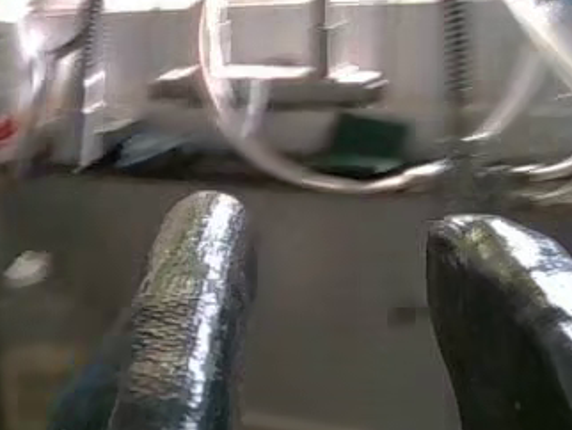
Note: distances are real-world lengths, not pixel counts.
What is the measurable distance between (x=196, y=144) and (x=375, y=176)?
0.166 m

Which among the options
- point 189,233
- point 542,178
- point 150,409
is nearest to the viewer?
point 150,409

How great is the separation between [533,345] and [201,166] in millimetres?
526

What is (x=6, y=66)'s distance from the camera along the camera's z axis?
598 millimetres

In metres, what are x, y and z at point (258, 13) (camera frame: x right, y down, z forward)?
(-0.023, -0.168, 0.577)

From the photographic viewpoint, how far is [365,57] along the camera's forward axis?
542 mm

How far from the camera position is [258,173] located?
564 millimetres

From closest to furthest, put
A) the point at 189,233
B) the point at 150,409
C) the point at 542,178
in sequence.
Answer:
the point at 150,409 → the point at 189,233 → the point at 542,178

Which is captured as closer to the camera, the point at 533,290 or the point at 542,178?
the point at 533,290

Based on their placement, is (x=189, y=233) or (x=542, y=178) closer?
(x=189, y=233)

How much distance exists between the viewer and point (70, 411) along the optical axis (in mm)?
60

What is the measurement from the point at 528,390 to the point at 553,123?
0.480 meters

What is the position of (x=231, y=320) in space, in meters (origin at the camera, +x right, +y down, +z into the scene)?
(-0.006, 0.011, 0.071)

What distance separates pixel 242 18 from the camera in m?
0.581

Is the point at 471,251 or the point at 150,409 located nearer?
the point at 150,409

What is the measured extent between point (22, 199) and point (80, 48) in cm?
26.9

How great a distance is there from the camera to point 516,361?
0.237 ft

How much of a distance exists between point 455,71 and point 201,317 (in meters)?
0.349

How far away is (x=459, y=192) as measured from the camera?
40.1cm

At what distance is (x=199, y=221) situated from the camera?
0.284 ft

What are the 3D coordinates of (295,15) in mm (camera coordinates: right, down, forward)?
(7, -162, 561)

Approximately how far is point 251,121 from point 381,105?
11.6 centimetres

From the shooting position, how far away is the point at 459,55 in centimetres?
38.8
